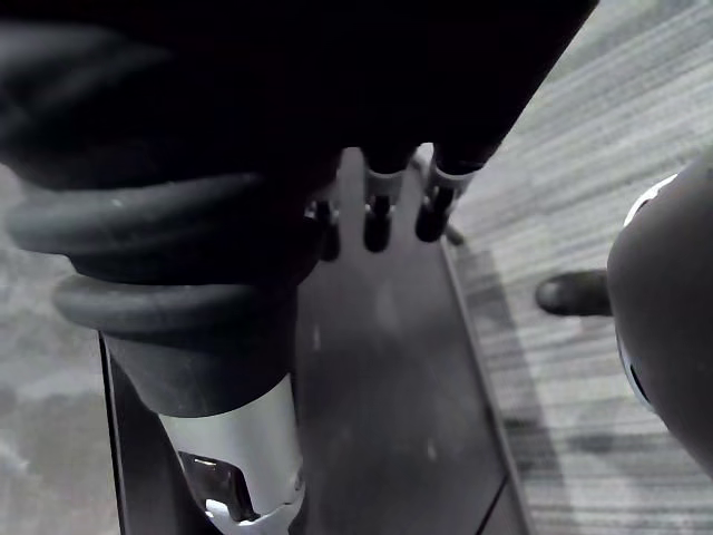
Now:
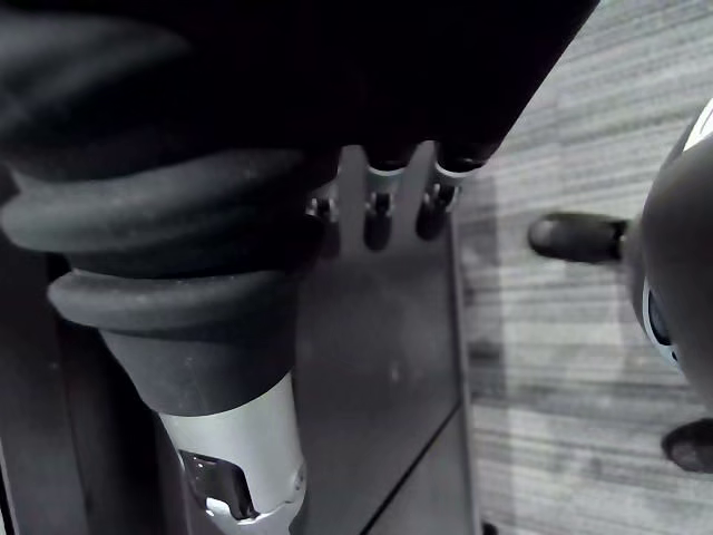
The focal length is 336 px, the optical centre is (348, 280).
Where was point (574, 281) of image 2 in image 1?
[593, 334]
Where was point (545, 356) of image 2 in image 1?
[586, 414]
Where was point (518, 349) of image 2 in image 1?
[557, 410]
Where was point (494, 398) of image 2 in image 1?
[545, 468]
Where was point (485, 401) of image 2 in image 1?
[536, 473]
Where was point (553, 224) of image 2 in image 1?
[557, 284]
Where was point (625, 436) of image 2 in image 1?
[690, 490]
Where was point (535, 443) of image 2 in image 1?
[600, 514]
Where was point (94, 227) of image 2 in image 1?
on the gripper
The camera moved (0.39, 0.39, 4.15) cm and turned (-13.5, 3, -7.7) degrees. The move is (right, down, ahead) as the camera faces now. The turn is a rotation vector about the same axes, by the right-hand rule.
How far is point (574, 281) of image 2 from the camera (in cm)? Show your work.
Same point in image 1: (593, 334)
Lens distortion: small
Without the rotation = (593, 334) rotated by (13.5, -3, 7.7) degrees = (559, 283)
Disparity in x = 559 - 574 = -15 px
Pixels from centre = 559 - 348 = 211 px
Depth = (focal length * move right - pixels from centre * move ahead) / disparity = (336 * 0.39 - 211 * 4.15) / (-15) = (131.04 - 875.65) / (-15) = -744.61 / (-15) = 49.6 cm
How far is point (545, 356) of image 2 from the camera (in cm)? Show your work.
Same point in image 1: (586, 414)
Lens distortion: small
Without the rotation = (586, 414) rotated by (13.5, -3, 7.7) degrees = (533, 352)
Disparity in x = 533 - 545 = -12 px
Pixels from centre = 533 - 348 = 185 px
Depth = (focal length * move right - pixels from centre * move ahead) / disparity = (336 * 0.39 - 185 * 4.15) / (-12) = (131.04 - 767.75) / (-12) = -636.71 / (-12) = 53.1 cm
